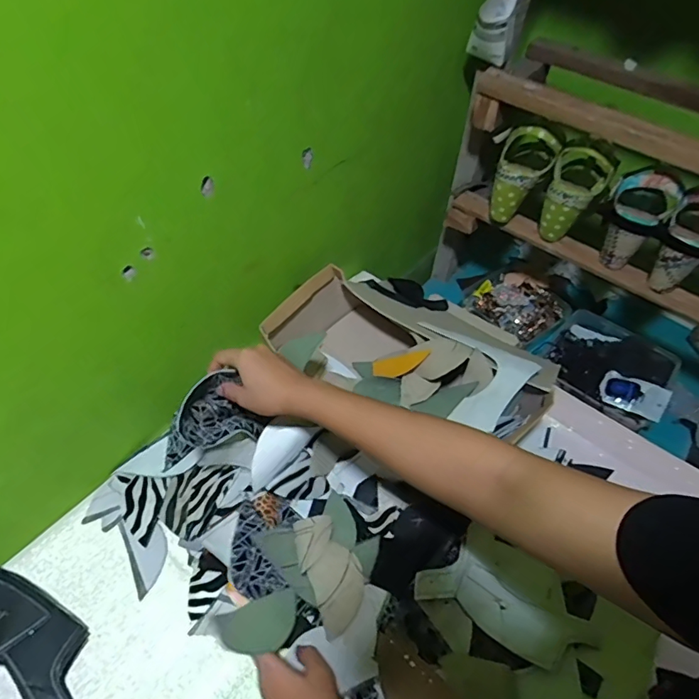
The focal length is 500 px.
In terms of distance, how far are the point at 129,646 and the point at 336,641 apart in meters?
0.214

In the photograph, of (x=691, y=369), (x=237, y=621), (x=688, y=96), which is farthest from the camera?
(x=691, y=369)

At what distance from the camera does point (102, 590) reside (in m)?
0.545

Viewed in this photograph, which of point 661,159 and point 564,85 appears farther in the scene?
point 564,85

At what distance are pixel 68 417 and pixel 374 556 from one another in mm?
358

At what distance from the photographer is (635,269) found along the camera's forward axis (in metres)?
0.750

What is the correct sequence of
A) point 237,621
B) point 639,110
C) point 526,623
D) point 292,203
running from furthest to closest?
1. point 639,110
2. point 292,203
3. point 526,623
4. point 237,621

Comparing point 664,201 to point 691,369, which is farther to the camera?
point 691,369

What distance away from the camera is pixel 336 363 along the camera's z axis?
74.2 cm

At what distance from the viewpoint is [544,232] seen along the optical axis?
2.557ft

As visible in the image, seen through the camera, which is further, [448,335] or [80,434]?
[448,335]

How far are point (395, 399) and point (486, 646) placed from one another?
289 mm

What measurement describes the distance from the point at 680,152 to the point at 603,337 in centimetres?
38.5

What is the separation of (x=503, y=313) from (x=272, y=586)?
2.097 feet

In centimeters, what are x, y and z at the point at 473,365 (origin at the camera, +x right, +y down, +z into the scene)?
(16.0, 2.0, 64.3)

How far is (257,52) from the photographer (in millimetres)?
477

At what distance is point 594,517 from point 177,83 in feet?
1.532

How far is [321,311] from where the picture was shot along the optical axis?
0.798 meters

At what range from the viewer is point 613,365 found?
883 millimetres

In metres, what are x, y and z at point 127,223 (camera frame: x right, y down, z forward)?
(-0.202, -0.115, 0.453)

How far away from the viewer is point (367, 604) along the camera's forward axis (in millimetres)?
525

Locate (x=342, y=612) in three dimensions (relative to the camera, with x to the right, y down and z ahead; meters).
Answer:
(-0.007, 0.268, 0.509)

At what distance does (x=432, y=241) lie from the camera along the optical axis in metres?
1.031
